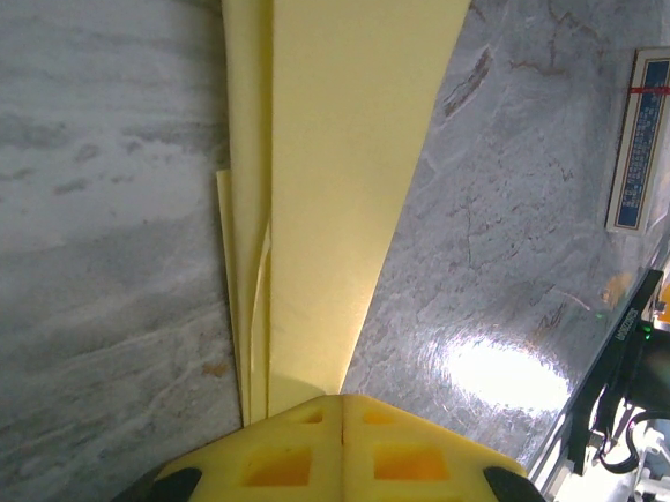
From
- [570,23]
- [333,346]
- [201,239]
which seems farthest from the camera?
[570,23]

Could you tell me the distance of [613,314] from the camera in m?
0.317

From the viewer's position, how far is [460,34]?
100 mm

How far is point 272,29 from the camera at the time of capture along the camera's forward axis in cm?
6.2

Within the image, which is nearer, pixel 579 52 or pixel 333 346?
pixel 333 346

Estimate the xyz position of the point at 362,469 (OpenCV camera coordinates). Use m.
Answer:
(0.004, 0.030, 0.063)

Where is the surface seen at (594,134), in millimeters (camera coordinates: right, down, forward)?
(110, -49, 191)

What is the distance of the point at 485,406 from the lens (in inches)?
6.46

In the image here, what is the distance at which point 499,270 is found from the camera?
14.6cm

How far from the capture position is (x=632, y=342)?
329 mm

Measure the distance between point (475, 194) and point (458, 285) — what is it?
1.00 inches

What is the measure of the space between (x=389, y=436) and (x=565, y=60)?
0.454ft

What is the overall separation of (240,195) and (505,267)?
109mm

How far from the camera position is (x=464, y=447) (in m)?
0.068

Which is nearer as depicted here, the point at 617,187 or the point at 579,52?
the point at 579,52

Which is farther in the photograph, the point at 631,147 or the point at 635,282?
the point at 635,282

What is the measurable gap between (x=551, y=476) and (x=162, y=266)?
304mm

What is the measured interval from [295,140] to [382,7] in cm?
2.8

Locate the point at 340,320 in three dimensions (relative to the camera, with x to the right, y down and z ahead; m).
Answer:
(0.001, 0.013, 0.088)

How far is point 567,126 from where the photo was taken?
16.4 centimetres

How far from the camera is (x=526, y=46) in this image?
0.126 m

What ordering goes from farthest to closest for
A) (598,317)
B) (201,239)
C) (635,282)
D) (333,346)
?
(635,282)
(598,317)
(333,346)
(201,239)

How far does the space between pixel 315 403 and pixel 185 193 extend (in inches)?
1.83
